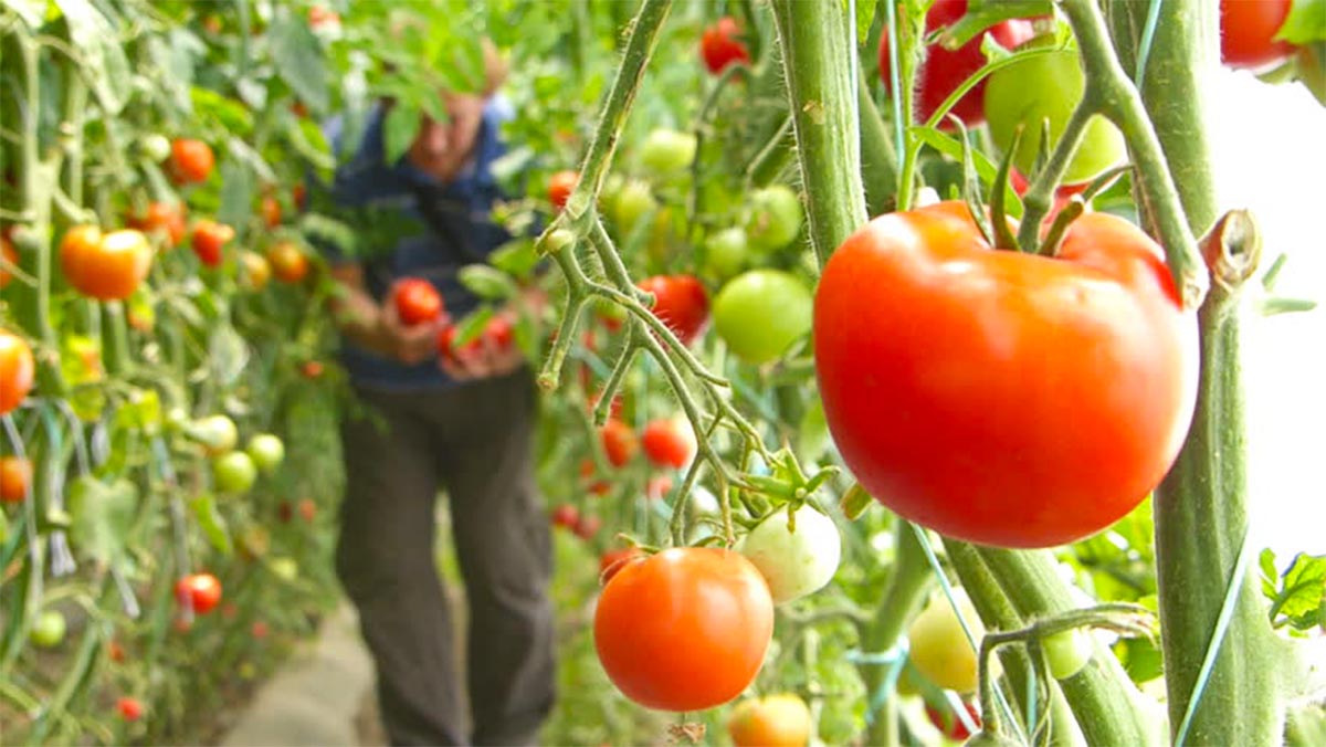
[INFO] the green unripe tomato at pixel x=1053, y=105 camera depth (inches): 23.4
[INFO] width across the orange tomato at pixel x=684, y=628 (inches): 2.3
[INFO] straight-line distance the green unripe tomato at pixel x=1053, y=105 to the orange tomato at pixel x=684, y=628 (inches): 8.1
[INFO] width of the green unripe tomato at pixel x=1053, y=105 (inches): 1.9
